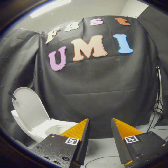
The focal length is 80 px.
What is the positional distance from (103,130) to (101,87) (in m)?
0.59

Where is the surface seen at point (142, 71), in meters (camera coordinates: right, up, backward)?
(0.570, 0.153, -0.580)

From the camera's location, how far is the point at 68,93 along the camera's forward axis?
79.9 centimetres

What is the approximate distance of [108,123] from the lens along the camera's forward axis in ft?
2.24

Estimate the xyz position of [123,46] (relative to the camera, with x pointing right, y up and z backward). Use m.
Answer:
(0.399, 0.473, -0.631)

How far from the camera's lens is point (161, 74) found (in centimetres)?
51.8

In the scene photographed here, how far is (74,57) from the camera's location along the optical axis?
0.78 meters

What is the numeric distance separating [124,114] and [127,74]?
0.48 metres

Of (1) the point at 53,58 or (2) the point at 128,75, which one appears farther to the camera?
(1) the point at 53,58

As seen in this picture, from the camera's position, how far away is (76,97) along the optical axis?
770mm

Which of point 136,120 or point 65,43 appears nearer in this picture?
point 136,120

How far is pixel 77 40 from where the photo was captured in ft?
2.50

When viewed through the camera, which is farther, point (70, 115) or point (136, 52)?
point (70, 115)

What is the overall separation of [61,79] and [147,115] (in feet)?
3.93

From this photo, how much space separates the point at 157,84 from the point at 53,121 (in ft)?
4.19

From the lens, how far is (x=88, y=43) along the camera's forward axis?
72.9 centimetres

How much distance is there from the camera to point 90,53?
2.387 ft
